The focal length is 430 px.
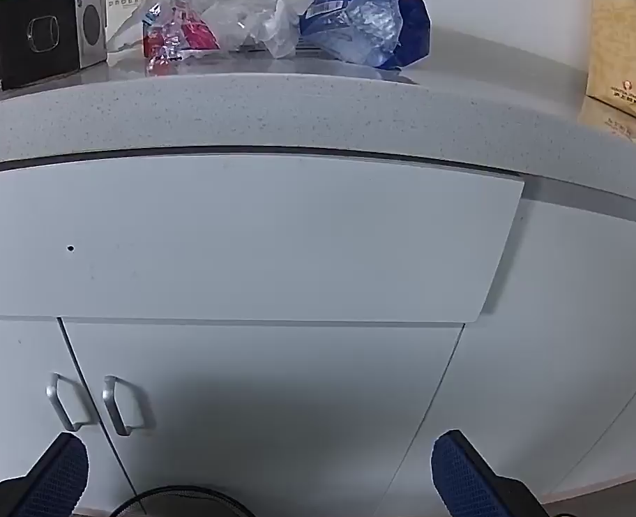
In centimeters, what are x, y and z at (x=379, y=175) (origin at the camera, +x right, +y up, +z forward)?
(4.4, 5.9, 29.8)

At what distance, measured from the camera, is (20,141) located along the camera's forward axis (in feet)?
0.804

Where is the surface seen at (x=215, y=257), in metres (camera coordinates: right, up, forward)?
(-0.079, 0.002, 0.329)

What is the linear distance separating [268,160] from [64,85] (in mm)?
155

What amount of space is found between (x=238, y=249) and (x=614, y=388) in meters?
0.598

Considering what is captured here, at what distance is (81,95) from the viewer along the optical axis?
23.7 centimetres

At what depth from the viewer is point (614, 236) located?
1.205 feet

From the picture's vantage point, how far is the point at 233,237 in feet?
1.048

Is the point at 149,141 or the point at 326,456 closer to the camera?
the point at 149,141

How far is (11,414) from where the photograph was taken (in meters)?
0.444

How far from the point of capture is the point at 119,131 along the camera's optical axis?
0.256m

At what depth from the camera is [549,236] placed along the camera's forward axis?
361mm

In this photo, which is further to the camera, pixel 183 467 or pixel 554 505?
pixel 554 505

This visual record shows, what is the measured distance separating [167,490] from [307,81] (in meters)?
0.555

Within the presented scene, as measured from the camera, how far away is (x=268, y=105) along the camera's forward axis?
26.0cm

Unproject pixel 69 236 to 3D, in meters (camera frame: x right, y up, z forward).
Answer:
(-0.196, 0.022, 0.301)

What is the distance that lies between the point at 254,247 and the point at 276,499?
483 mm

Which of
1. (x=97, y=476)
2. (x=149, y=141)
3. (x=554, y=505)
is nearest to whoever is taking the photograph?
(x=149, y=141)

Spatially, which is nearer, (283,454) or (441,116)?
(441,116)

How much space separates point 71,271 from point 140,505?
514 millimetres

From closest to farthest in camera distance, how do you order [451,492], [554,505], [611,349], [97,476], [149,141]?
[451,492] → [149,141] → [611,349] → [97,476] → [554,505]

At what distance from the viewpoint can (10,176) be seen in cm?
26.2

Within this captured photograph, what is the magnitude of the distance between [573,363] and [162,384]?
0.507 m
